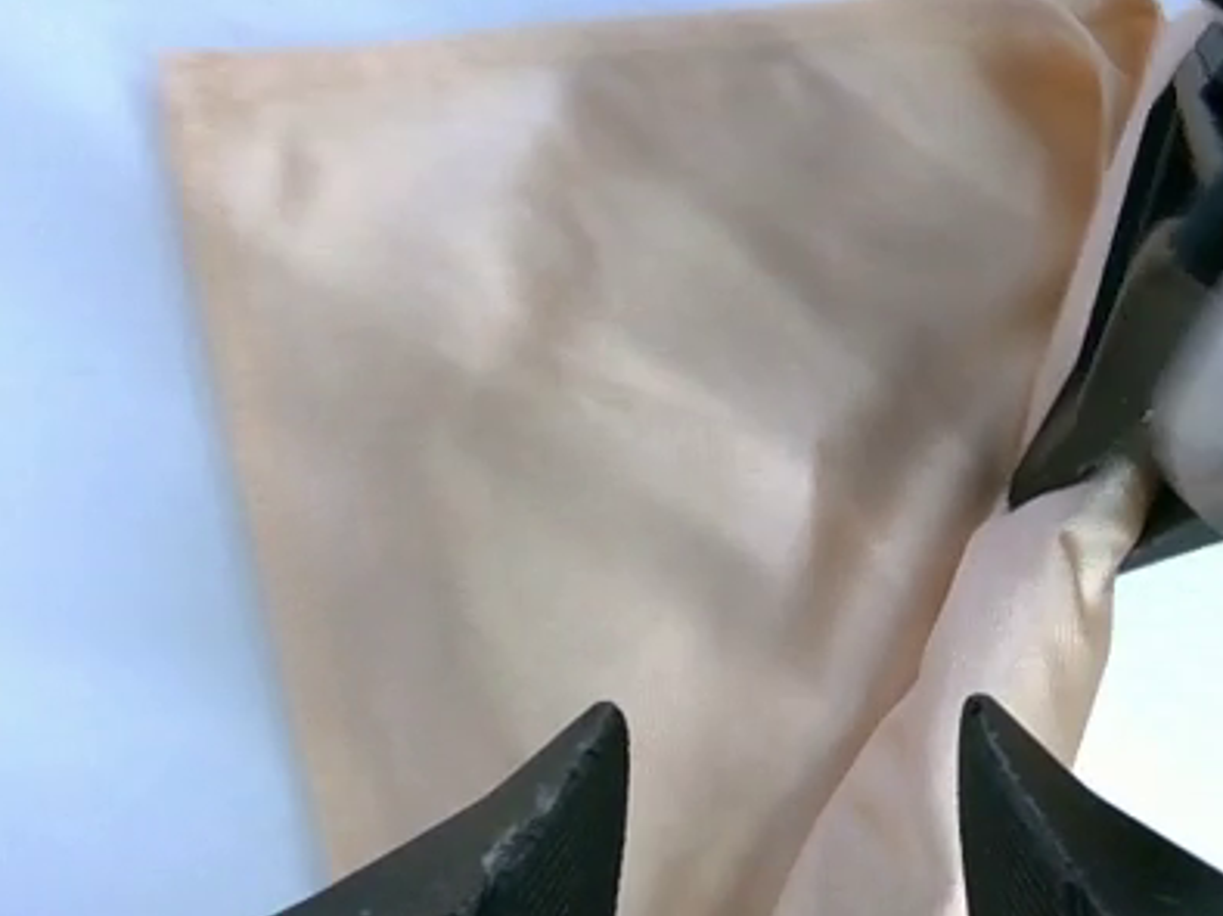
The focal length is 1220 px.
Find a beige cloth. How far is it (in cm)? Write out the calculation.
Location: (644, 349)
Opposite edges: (291, 704), (1107, 631)
Apparent size = √((1107 - 291)² + (704 - 631)²) = 819 px
Physical size ≈ 13.4 cm
Distance = focal length × physical size / apparent size = 1220 × 13.4 / 819 = 20.0 cm
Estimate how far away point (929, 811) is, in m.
0.19
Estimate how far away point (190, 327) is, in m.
0.20
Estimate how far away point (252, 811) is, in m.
0.19
